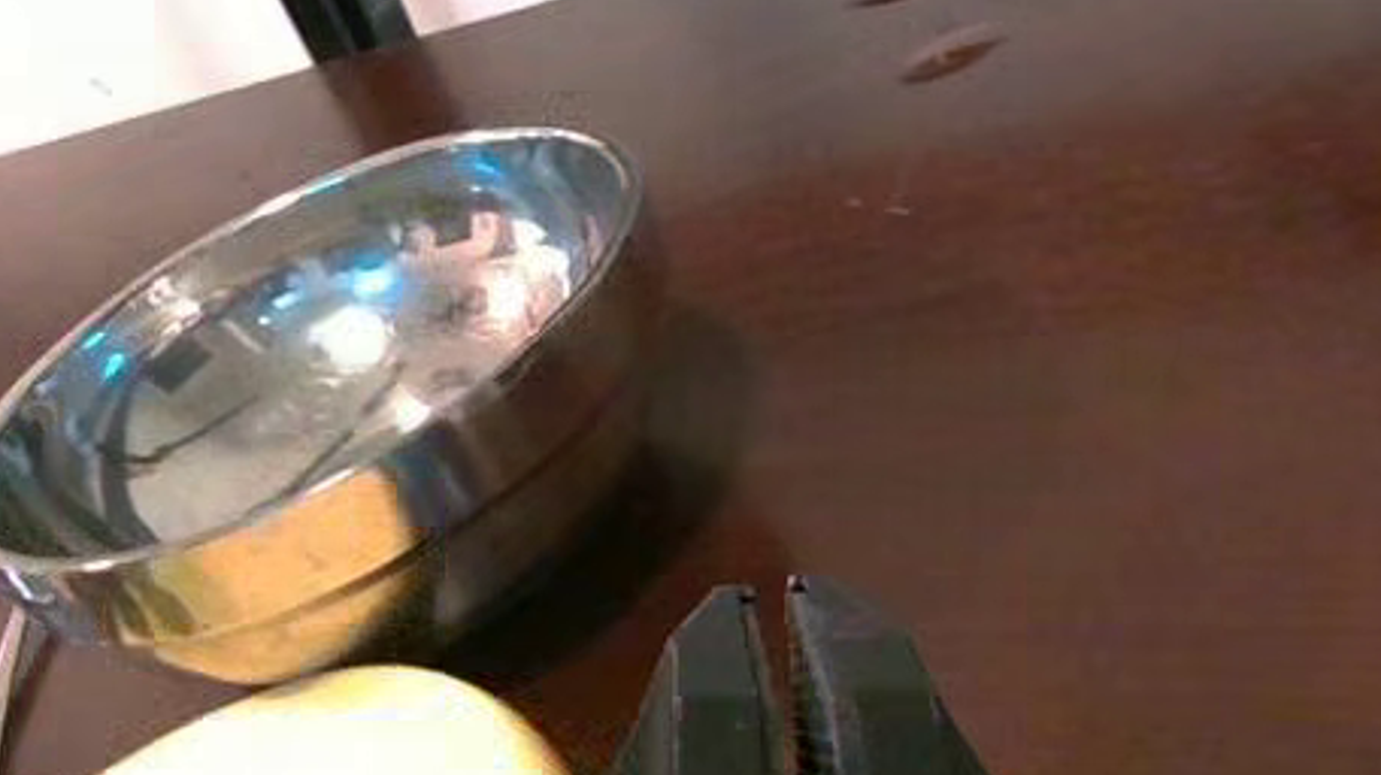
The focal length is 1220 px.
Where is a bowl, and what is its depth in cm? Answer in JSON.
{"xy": [307, 446], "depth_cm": 31.8}
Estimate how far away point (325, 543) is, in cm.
22.6
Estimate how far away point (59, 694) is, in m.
0.341
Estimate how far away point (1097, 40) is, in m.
0.415
